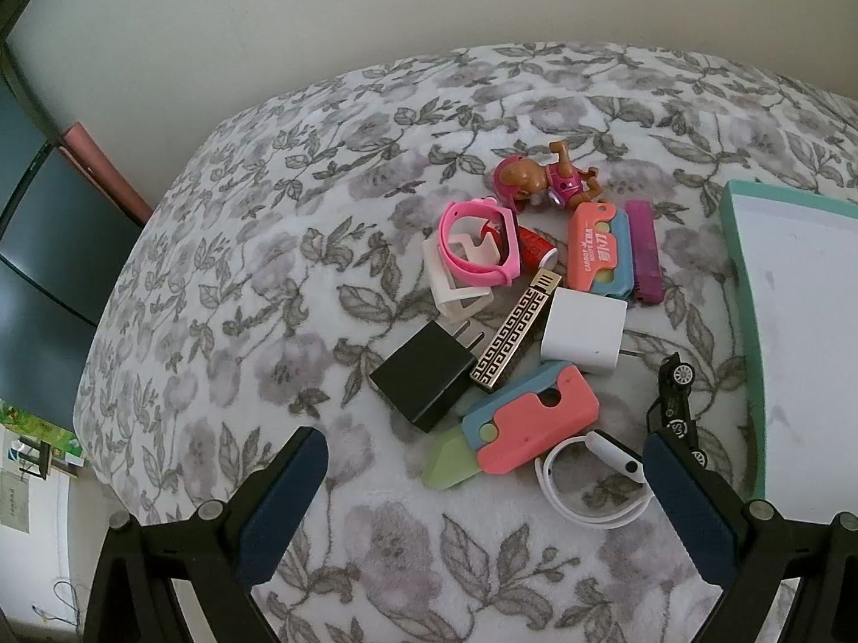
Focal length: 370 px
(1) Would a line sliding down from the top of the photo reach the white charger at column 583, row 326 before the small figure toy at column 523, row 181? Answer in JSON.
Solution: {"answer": "no"}
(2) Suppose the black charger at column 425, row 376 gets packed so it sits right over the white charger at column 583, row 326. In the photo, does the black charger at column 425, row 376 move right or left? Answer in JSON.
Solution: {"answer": "right"}
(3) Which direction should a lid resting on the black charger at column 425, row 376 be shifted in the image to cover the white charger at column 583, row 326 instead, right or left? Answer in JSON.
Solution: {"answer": "right"}
